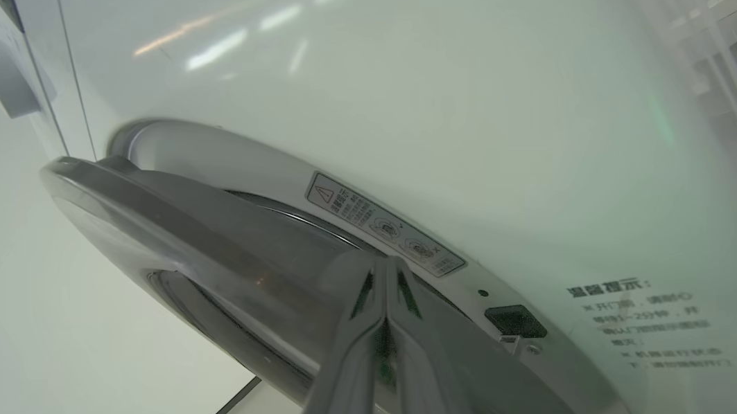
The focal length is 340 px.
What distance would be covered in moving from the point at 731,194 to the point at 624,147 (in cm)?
2.5

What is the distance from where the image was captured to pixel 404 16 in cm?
8.8

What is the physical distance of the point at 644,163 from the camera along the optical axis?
0.266 feet

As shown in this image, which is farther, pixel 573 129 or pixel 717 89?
pixel 573 129

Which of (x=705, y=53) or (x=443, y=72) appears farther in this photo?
(x=443, y=72)

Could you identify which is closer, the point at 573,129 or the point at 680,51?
the point at 680,51

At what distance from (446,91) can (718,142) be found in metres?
0.060

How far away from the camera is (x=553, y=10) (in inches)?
2.78

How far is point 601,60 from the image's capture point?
0.232 ft

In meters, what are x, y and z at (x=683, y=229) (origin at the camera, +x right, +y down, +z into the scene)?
(0.082, 0.006, 0.085)

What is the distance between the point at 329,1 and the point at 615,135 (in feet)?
0.260

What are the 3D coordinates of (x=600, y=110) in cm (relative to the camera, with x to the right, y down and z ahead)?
(5.3, -2.2, 7.9)

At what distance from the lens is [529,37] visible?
0.076 metres

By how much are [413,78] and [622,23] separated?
47 millimetres

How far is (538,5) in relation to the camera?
0.230 feet

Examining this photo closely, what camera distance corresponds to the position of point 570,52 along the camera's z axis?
7.4cm

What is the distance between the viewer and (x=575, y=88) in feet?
0.257
